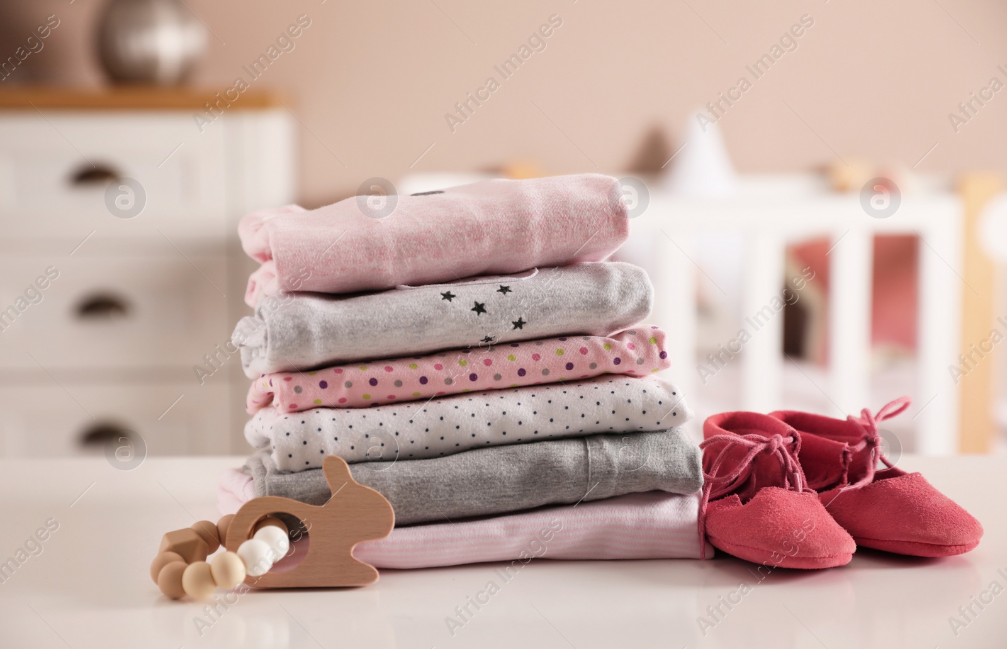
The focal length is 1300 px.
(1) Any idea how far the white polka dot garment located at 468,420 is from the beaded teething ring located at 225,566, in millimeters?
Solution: 132 mm.
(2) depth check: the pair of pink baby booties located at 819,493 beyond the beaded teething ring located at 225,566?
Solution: Yes.
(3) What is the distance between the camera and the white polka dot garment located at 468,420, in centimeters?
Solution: 61.4 cm.
